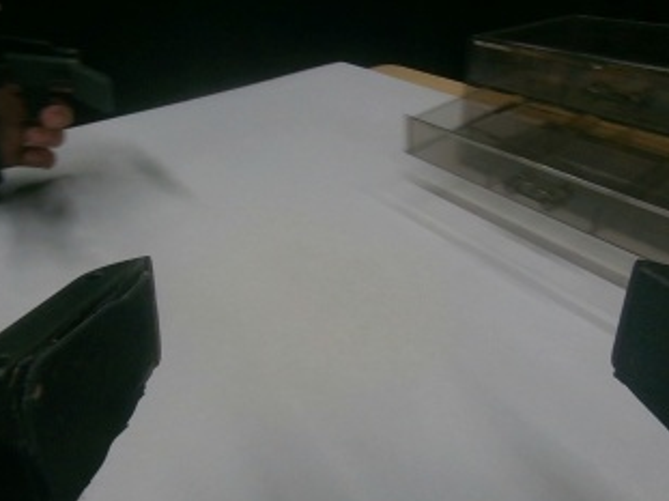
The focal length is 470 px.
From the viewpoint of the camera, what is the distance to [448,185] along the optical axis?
0.377 m

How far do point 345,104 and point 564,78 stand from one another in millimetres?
285

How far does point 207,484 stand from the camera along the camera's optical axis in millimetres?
191

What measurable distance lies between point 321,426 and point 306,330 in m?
0.061

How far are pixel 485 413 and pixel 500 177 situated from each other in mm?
150

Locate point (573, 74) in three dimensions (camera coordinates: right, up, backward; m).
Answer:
(0.155, 0.114, -0.300)

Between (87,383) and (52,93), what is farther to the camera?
(52,93)

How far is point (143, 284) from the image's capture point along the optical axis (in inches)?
3.24

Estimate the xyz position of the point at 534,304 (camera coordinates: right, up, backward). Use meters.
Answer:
(0.113, -0.030, -0.263)

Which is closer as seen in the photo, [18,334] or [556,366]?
[18,334]

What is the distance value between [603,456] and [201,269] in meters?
0.241

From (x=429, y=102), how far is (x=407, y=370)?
38.8 cm

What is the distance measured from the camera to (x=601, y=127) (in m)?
0.307

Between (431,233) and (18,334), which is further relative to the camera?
(431,233)

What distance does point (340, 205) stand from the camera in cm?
36.3

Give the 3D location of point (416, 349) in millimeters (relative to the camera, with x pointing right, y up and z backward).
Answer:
(42, -51, -242)

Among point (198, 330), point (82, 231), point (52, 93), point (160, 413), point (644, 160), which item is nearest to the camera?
point (160, 413)

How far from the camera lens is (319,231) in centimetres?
33.5

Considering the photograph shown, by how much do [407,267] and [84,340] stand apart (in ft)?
0.800

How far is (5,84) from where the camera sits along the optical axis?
1.097 ft

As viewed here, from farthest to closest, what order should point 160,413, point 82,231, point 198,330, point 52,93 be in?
point 52,93, point 82,231, point 198,330, point 160,413

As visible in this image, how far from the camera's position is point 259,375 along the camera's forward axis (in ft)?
0.770

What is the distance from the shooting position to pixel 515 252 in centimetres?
30.2
